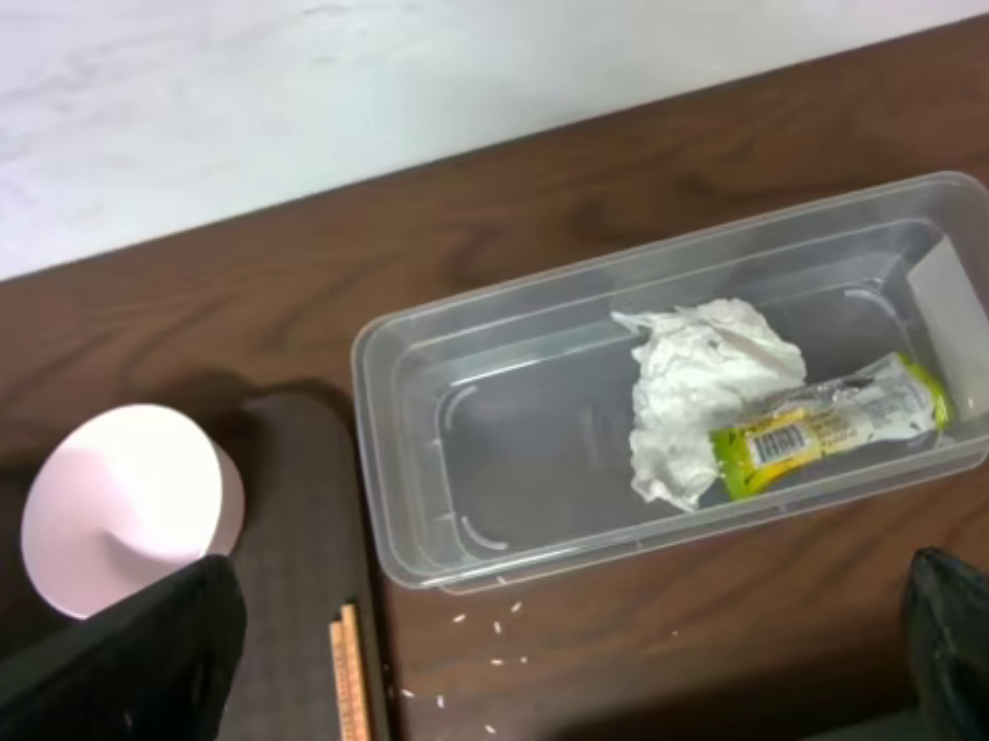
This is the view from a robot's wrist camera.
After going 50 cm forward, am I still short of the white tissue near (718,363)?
No.
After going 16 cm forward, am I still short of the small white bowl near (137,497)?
Yes.
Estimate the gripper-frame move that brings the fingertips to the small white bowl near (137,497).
Left by 264 mm, then down by 174 mm, then forward by 269 mm.
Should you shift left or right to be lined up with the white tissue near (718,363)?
Right.
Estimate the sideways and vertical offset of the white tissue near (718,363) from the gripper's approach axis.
Right by 88 mm, then down by 84 mm.
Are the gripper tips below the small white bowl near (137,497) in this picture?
Yes.
